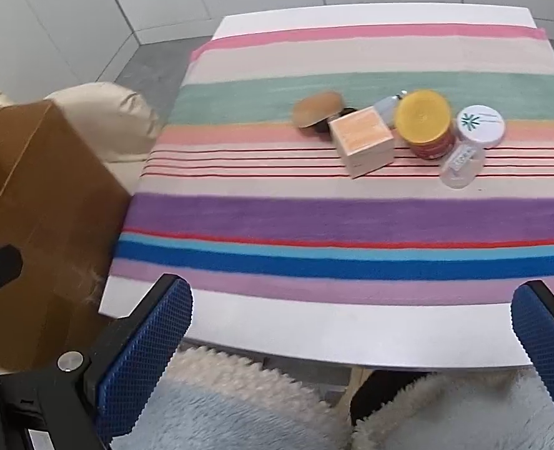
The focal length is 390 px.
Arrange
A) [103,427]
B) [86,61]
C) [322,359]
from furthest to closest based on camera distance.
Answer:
[86,61]
[322,359]
[103,427]

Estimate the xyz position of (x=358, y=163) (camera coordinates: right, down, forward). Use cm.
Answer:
(8.3, -6.2, 38.3)

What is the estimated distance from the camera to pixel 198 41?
142.3 centimetres

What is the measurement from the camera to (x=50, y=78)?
1.153 metres

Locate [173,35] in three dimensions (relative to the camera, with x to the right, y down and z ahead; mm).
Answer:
(-473, -778, 1462)

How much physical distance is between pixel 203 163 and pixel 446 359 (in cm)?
35.0

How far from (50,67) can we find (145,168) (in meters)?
1.031

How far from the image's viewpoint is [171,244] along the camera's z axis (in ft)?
1.415

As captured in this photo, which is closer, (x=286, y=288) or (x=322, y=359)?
(x=322, y=359)

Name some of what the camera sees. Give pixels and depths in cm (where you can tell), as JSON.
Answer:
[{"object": "jar", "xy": [425, 125], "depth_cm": 33.4}, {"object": "clear small container", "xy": [460, 166]}, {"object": "white round tin", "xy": [480, 123], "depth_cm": 37.0}]

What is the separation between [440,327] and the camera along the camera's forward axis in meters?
0.311

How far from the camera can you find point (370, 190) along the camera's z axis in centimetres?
39.2

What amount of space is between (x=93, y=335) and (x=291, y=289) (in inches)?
10.43

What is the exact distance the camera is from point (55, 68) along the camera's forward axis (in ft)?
3.826

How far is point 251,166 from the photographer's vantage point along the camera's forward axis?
44.9 cm

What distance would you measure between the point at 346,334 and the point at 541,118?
13.26 inches

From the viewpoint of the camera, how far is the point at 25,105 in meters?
0.361

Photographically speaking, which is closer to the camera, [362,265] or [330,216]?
[362,265]
